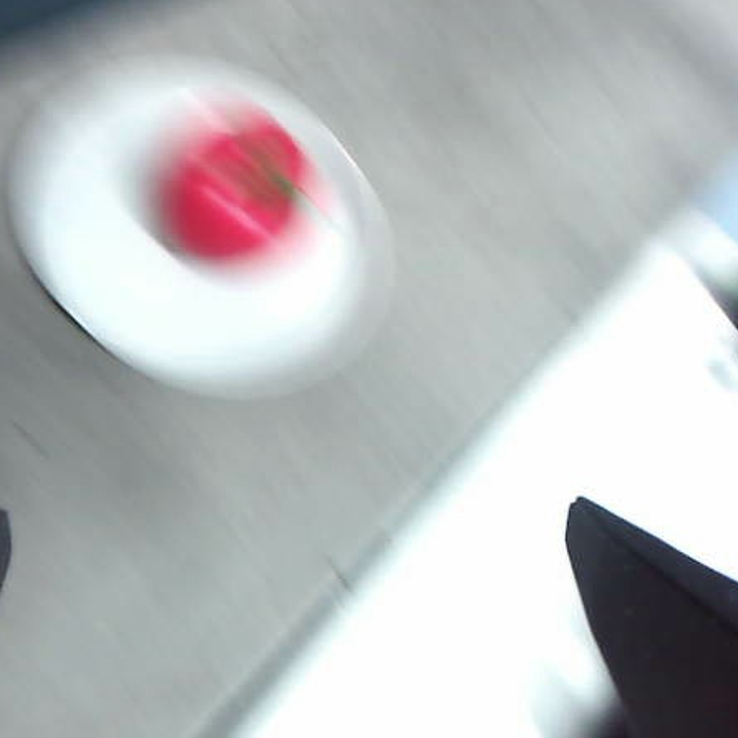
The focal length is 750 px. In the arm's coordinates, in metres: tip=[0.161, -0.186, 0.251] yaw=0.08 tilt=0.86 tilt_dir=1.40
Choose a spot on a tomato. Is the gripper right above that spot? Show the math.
Tomato: pixel (228, 191)
Where the gripper would land: (149, 647)
Error right in the picture ≈ 0.016 m
Error up in the picture ≈ 0.201 m
Picture right, in the arm's axes = (cos(yaw), sin(yaw)) = (cos(0.08), sin(0.08)) = (0.997, 0.080)
Picture up, in the arm's axes = (-sin(yaw), cos(yaw)) = (-0.080, 0.997)
Move = error right × picture right + error up × picture up = 0.016 × (0.997, 0.080) + 0.201 × (-0.080, 0.997) = (0.000, 0.202) m
Target = tip + move = (0.161, -0.186) + (0.000, 0.202) = (0.161, 0.016) m
Distance to move = √(0.000² + 0.202²) = 0.202 m
Lined up (within 0.02 m)? 0.202 ≥ 0.02, so no
